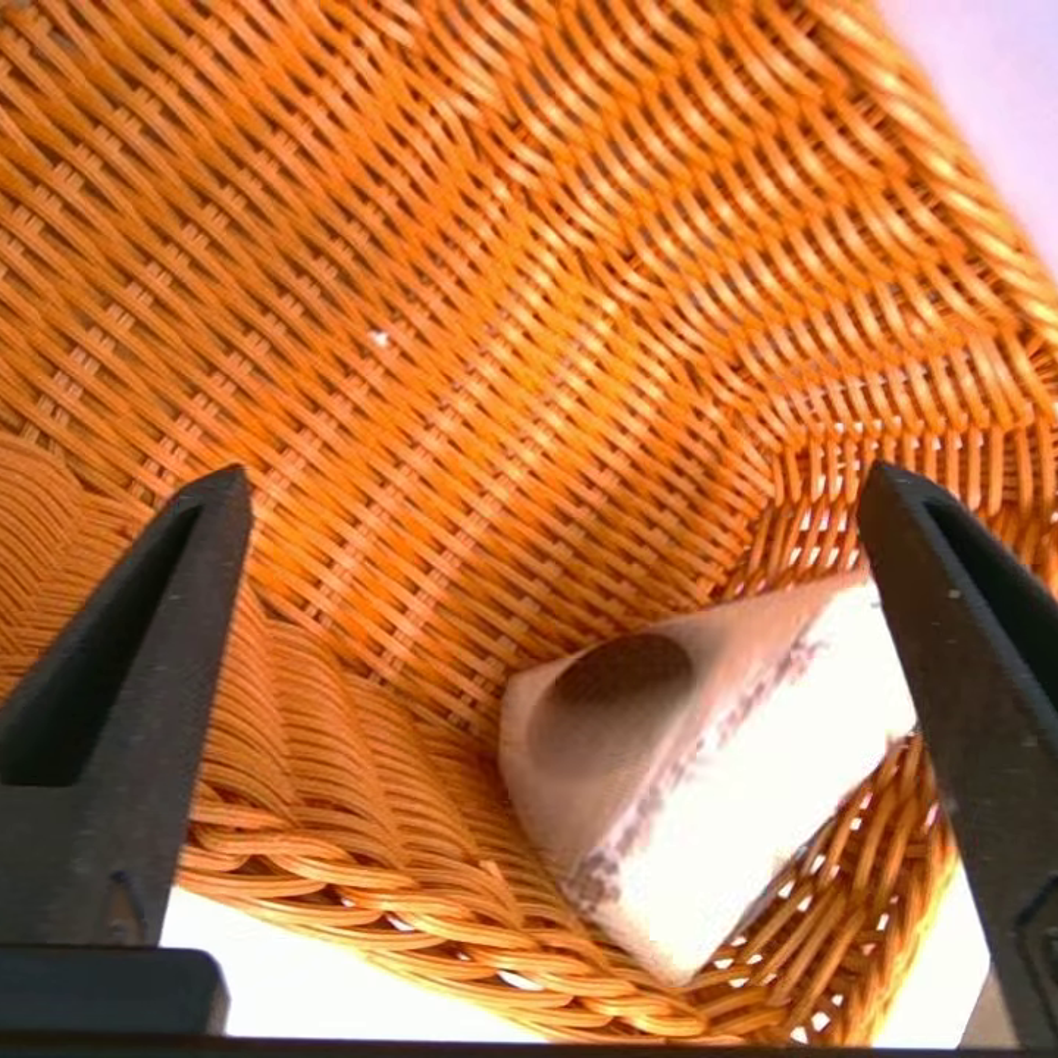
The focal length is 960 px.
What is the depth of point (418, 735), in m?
0.215
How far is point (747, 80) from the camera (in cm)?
19.5
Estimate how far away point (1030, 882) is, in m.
0.079
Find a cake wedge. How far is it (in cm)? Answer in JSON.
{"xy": [698, 763], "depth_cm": 18.0}
